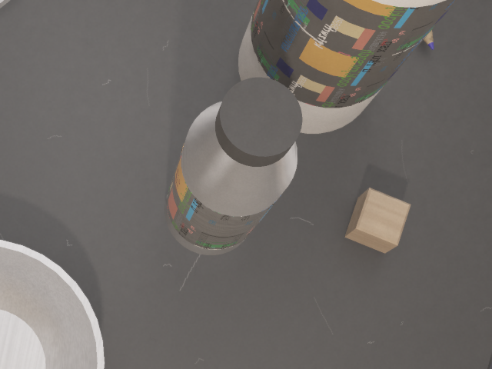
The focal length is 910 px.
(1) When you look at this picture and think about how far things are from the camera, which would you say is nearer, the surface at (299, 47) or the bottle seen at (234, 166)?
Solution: Should be the bottle seen at (234, 166).
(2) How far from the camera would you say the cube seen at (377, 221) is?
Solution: About 17.8 in from the camera.
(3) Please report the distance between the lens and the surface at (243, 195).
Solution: It's roughly 14.0 in from the lens.
